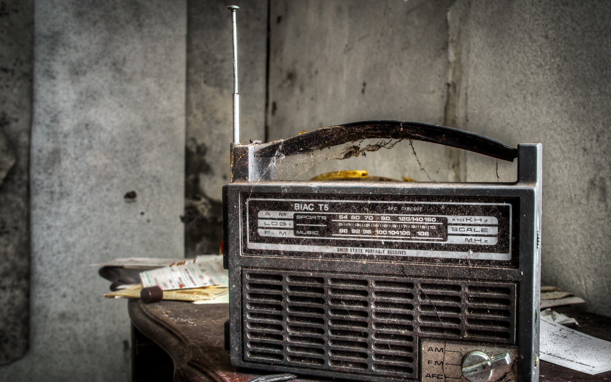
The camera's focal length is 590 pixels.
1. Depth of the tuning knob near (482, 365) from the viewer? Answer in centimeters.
38 centimeters
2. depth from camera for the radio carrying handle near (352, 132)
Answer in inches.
17 inches
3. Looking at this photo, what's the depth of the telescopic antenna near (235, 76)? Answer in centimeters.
44 centimeters
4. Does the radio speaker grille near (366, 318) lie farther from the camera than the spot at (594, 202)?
No
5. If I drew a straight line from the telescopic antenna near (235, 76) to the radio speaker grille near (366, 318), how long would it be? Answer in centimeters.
20 centimeters
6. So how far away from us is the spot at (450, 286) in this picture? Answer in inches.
15 inches
